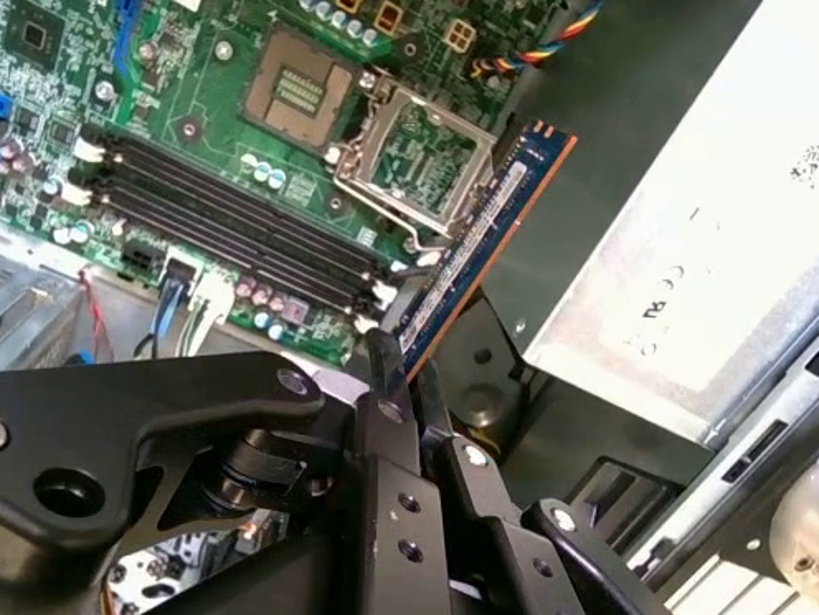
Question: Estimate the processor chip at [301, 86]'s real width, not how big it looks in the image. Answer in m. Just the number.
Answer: 0.040

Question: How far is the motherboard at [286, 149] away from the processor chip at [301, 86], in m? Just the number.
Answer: 0.028

